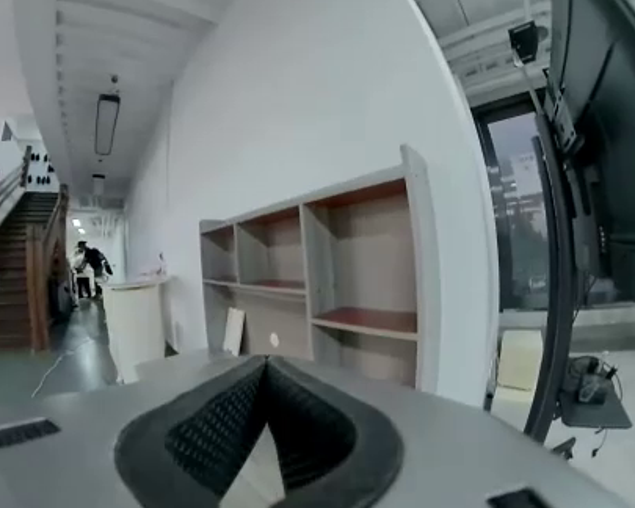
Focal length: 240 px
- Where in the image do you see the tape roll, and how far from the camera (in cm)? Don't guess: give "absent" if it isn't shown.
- absent
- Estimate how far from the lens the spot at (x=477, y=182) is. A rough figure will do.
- 44 centimeters
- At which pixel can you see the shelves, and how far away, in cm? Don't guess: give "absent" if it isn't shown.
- (x=312, y=295), 56 centimeters
